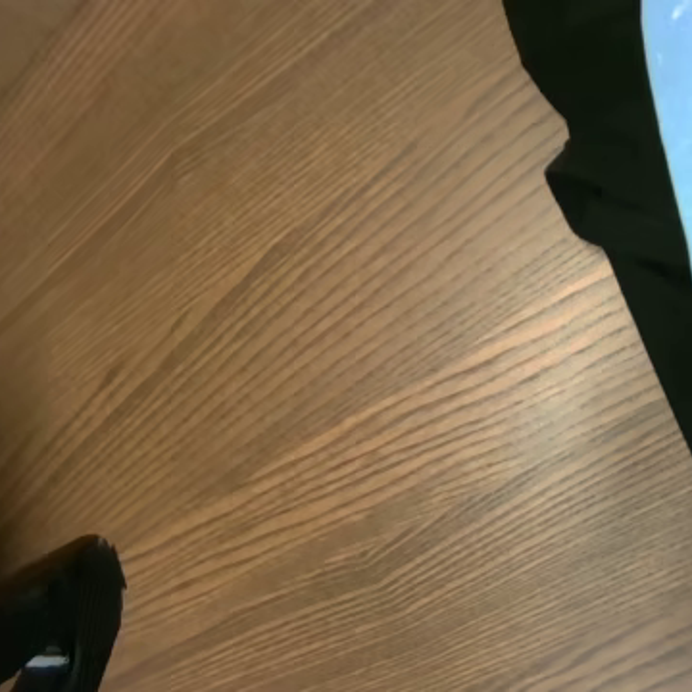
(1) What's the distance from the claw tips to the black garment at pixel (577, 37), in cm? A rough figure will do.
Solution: 30 centimeters
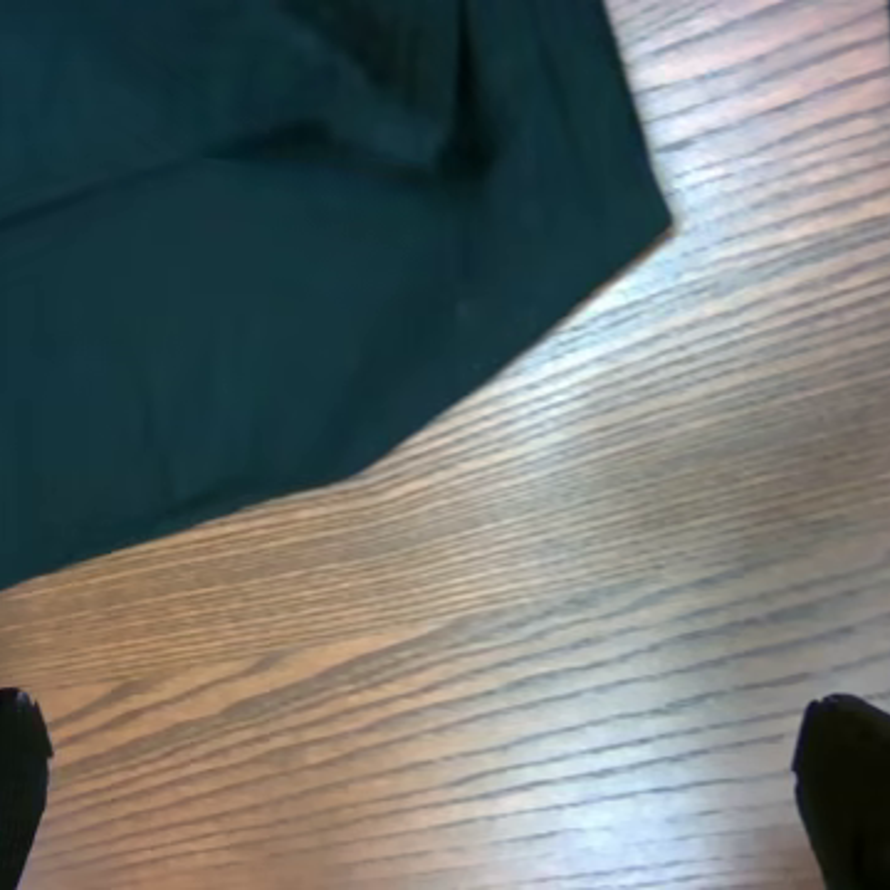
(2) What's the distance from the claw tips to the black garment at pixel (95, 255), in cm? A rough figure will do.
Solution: 28 centimeters
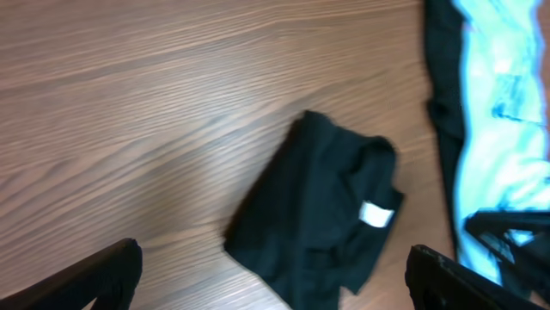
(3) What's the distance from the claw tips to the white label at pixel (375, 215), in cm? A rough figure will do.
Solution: 29 centimeters
